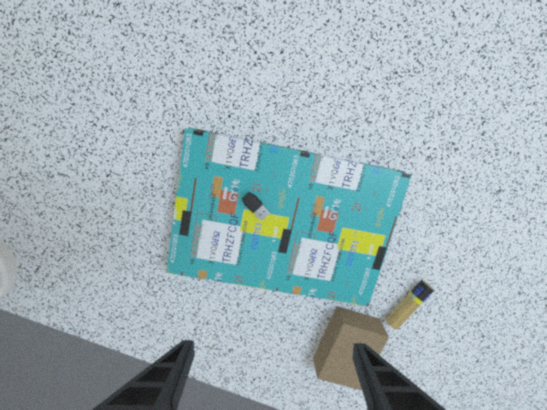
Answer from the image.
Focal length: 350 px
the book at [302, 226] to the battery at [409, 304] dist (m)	0.16
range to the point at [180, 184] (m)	0.35
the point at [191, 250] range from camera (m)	0.37
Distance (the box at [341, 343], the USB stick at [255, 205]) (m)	0.19
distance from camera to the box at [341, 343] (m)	0.39
